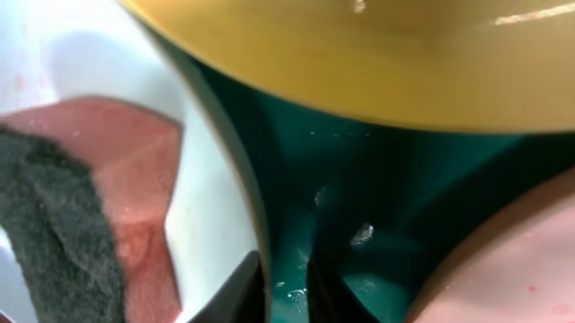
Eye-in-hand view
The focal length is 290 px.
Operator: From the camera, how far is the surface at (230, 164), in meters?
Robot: Roughly 0.091 meters from the viewpoint.
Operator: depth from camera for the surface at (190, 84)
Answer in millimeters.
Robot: Close to 84 millimeters.
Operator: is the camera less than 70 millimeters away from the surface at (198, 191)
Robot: No
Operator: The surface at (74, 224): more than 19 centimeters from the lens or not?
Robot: No
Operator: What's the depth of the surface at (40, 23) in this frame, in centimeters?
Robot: I'd say 9.5 centimeters.
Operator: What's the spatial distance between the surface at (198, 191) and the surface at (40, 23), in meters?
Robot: Somewhere around 0.075 meters.
